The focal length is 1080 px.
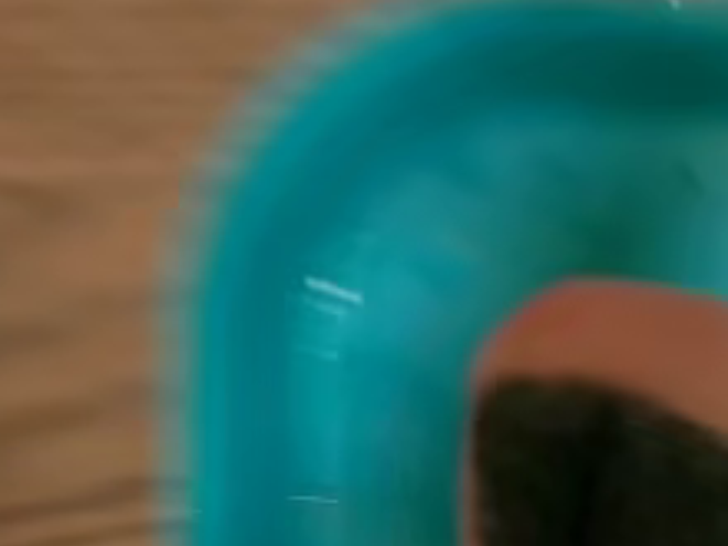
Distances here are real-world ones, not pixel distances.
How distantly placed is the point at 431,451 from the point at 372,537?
0.054 feet

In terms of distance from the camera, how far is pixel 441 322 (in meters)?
0.157

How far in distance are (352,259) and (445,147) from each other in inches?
0.83

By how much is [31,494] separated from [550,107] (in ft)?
0.336

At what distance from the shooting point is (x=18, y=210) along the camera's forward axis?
0.181 m

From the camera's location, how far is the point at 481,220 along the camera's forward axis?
0.155 meters

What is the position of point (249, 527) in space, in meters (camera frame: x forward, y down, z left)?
(0.163, 0.038, 0.016)

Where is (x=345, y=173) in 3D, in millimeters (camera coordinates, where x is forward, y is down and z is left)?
(161, -14, 2)

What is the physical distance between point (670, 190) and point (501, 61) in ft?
0.097

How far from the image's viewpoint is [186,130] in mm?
172

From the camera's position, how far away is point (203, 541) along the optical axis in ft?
0.539

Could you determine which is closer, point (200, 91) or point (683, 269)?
point (683, 269)

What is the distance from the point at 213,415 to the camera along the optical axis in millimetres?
165

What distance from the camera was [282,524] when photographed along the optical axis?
164 millimetres

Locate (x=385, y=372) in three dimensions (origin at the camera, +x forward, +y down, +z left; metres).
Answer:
(0.160, 0.015, -0.004)

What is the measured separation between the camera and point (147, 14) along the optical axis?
0.173 metres

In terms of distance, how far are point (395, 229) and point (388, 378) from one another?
0.071 feet

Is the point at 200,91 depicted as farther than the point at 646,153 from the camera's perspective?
Yes

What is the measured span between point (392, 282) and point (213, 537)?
0.046 m

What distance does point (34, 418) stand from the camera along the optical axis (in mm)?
182
